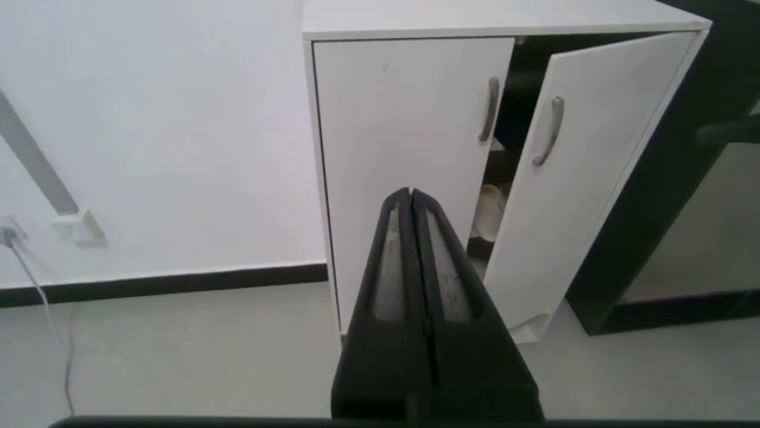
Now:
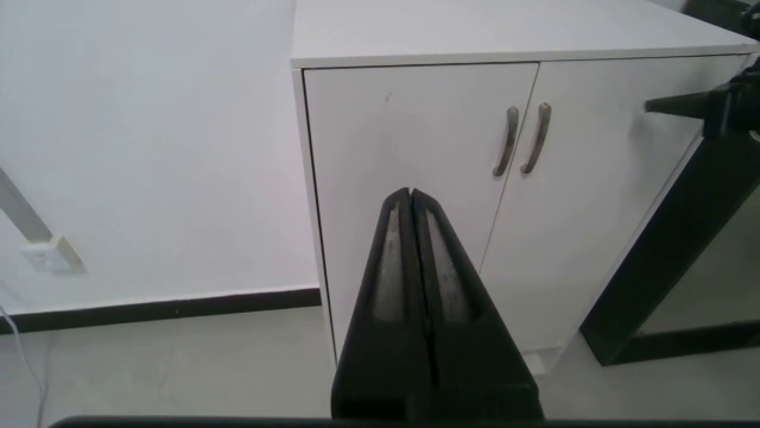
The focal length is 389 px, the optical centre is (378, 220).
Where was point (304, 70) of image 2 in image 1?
[314, 43]
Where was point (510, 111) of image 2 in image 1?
[491, 81]
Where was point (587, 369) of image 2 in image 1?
[576, 338]
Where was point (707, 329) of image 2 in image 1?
[688, 300]
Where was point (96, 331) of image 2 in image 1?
[117, 303]
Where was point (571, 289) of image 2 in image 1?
[556, 254]
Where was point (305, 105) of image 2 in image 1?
[315, 73]
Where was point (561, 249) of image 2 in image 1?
[544, 213]
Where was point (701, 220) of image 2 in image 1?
[674, 190]
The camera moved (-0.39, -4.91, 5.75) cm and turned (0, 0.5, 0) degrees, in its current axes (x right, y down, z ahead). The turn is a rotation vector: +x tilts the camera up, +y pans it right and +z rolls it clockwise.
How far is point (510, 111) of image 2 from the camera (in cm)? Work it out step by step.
In image 1: (491, 81)
Lens distortion: small
Corrected for the turn = (491, 81) rotated by (0, -0.5, 0) degrees = (487, 81)
Disparity in y = 81 - 111 = -30 px
Pixels from centre = 81 - 220 = -139 px
Depth = (focal length * move down - pixels from centre * move ahead) / disparity = (389 * (-4.91) - (-139) * 5.75) / (-30) = (-1909.99 - (-799.25)) / (-30) = -1110.74 / (-30) = 37.0 cm
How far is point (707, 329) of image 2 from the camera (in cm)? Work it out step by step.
In image 1: (688, 300)
Lens distortion: small
Corrected for the turn = (688, 300) rotated by (0, -0.5, 0) degrees = (682, 299)
Disparity in y = 299 - 329 = -30 px
Pixels from centre = 299 - 220 = 79 px
Depth = (focal length * move down - pixels from centre * move ahead) / disparity = (389 * (-4.91) - 79 * 5.75) / (-30) = (-1909.99 - 454.25) / (-30) = -2364.24 / (-30) = 78.8 cm
